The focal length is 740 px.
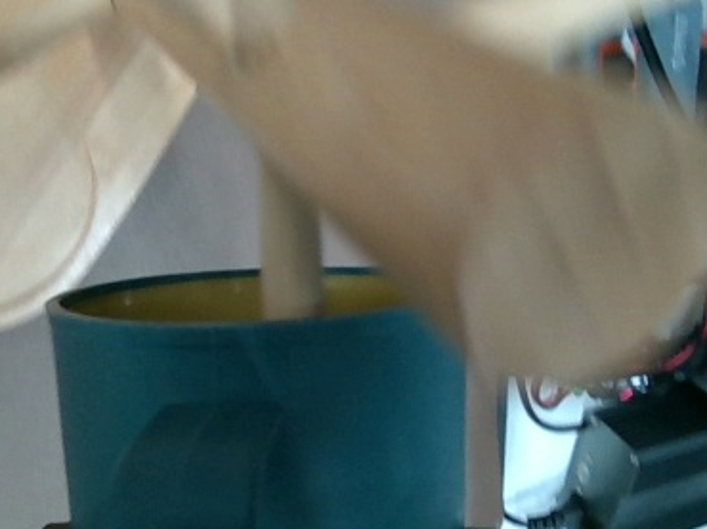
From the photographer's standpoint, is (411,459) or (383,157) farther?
(411,459)

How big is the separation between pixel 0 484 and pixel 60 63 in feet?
0.73

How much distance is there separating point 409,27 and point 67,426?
3.37 inches

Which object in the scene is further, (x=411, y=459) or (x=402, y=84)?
(x=411, y=459)

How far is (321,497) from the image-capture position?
106 mm

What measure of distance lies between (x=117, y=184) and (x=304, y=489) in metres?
0.25

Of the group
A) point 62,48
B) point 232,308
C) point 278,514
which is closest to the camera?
point 278,514

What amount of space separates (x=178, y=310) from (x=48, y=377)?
23.5 centimetres

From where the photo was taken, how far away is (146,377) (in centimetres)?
10.4

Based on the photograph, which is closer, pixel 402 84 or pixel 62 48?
pixel 402 84

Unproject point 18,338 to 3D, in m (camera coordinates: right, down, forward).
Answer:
(-0.160, 0.036, 0.345)

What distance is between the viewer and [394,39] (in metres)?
0.07

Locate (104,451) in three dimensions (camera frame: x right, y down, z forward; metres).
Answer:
(-0.038, 0.029, 0.110)

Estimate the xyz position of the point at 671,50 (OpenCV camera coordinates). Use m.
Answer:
(0.159, -0.107, 0.381)

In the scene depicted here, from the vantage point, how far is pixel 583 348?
0.191 feet

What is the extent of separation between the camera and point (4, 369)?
34.9cm

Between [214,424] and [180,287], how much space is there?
0.07 metres

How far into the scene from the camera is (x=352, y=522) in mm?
109

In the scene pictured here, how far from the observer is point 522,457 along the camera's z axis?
0.57 m

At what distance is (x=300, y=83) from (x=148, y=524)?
58mm

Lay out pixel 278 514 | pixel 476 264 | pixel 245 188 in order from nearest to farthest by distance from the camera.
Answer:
pixel 476 264 → pixel 278 514 → pixel 245 188

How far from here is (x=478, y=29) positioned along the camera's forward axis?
0.227ft

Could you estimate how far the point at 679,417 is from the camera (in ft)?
1.84
